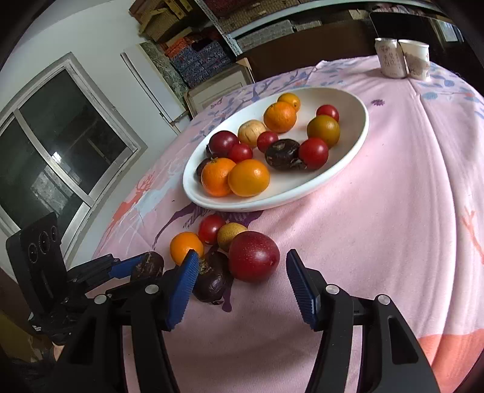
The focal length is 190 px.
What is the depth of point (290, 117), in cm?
22.2
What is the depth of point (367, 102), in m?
0.211
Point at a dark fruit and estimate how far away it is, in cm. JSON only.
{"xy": [254, 255], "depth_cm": 11.9}
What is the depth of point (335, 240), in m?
0.128
